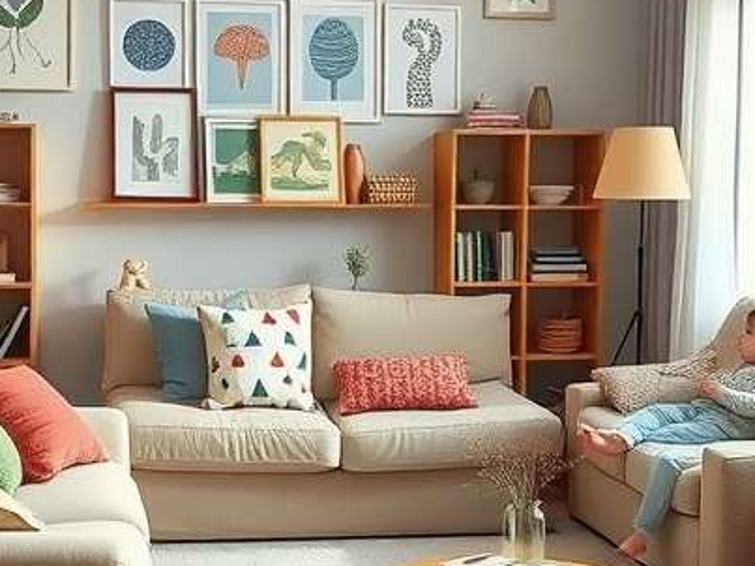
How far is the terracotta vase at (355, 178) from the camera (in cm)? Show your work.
Edge pixels: (353, 143), (355, 205)
Real span ≈ 26.0 cm
Span in the image = sqrt((355 - 353)^2 + (205 - 143)^2) = 62 px
Focal length ≈ 1670 px
Depth = focal length * real span / span in the image = 1670 * 26.0 / 62 = 700.3 cm
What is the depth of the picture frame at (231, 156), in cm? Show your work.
Edge pixels: (230, 119), (231, 204)
Real span ≈ 35.4 cm
Span in the image = sqrt((231 - 230)^2 + (204 - 119)^2) = 85 px
Depth = focal length * real span / span in the image = 1670 * 35.4 / 85 = 695.5 cm
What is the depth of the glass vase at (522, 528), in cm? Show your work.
Edge pixels: (524, 500), (524, 563)
Real span ≈ 15.1 cm
Span in the image = 563 - 500 = 63 px
Depth = focal length * real span / span in the image = 1670 * 15.1 / 63 = 400.3 cm
